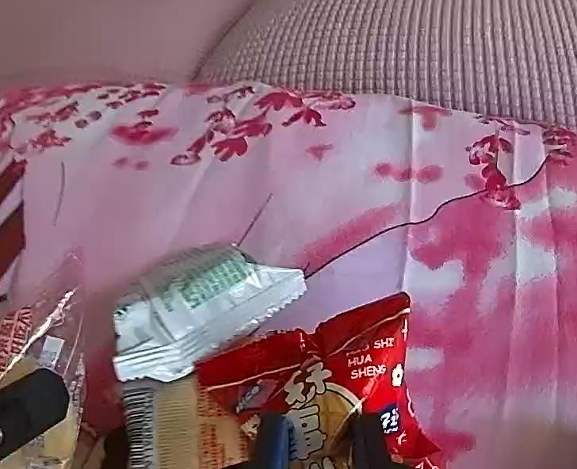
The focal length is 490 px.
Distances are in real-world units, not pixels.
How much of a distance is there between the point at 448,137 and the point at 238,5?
0.316 m

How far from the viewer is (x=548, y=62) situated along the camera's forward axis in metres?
0.262

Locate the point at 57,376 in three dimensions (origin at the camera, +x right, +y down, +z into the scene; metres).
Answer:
(-0.076, 0.044, 0.142)

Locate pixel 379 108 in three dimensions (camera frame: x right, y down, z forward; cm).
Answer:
(5.0, -7.2, 26.4)

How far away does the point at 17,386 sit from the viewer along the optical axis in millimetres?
126

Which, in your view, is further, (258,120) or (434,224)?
(258,120)

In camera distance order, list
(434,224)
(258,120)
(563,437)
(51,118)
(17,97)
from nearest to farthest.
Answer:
(563,437) < (434,224) < (258,120) < (51,118) < (17,97)

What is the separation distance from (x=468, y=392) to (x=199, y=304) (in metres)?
0.099

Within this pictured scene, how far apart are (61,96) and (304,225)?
261 mm

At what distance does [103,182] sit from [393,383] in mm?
209

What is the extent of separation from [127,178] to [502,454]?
232 millimetres

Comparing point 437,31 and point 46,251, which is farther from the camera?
point 437,31

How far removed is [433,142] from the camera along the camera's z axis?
0.776 ft

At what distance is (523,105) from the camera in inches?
9.88

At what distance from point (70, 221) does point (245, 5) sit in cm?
31.3

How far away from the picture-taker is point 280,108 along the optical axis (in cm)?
27.3

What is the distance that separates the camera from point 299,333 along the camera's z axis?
0.464 ft

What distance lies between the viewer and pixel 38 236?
249mm

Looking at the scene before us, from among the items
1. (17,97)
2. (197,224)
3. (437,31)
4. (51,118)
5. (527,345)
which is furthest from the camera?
(17,97)

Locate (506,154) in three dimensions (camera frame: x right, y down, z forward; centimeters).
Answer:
(10.6, -4.1, 22.1)

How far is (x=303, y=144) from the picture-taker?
249 millimetres

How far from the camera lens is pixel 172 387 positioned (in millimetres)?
153
